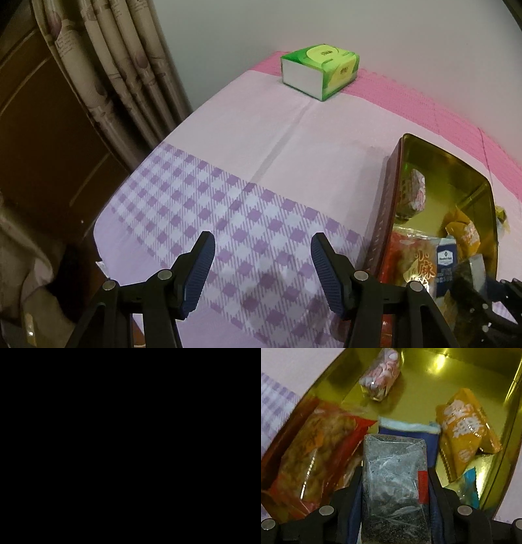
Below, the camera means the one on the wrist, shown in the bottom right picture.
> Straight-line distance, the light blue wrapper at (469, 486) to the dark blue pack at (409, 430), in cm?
About 6.8 cm.
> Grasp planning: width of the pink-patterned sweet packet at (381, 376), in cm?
I'd estimate 2.9 cm.
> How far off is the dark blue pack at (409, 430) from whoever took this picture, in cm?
The dark blue pack at (409, 430) sits about 16.9 cm away.
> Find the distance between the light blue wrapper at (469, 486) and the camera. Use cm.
The depth is 13.4 cm.
